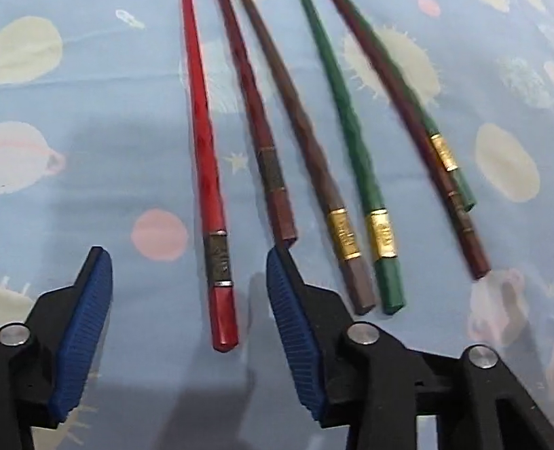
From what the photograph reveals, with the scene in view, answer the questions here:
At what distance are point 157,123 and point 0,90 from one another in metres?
0.075

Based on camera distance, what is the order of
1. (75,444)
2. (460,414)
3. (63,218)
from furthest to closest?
(63,218) → (75,444) → (460,414)

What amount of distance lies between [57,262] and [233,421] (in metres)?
0.078

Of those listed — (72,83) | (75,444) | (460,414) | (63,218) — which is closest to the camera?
(460,414)

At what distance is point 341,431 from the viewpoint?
0.417 ft

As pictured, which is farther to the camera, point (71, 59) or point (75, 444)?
point (71, 59)

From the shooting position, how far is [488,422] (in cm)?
6.1

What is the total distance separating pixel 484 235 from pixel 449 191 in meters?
0.028

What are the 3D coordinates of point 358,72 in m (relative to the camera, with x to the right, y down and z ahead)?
(0.045, -0.077, 0.205)

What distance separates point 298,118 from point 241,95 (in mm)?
28

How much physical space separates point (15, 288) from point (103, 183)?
0.167 feet

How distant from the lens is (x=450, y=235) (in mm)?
174

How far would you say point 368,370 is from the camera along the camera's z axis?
75 millimetres

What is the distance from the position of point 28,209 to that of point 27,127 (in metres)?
0.038

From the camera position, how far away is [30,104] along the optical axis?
0.147 meters

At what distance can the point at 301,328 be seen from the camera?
0.091m

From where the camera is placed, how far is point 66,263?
0.417ft

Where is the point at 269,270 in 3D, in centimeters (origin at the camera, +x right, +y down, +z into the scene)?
(-0.2, 1.4, 12.5)

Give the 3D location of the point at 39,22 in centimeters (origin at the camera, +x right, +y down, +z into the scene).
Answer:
(-11.8, -10.1, 16.7)

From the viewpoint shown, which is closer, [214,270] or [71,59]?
[214,270]

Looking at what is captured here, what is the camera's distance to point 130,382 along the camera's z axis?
0.117 metres

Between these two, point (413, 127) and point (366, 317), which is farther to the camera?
point (413, 127)

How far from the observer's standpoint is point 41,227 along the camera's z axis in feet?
0.423
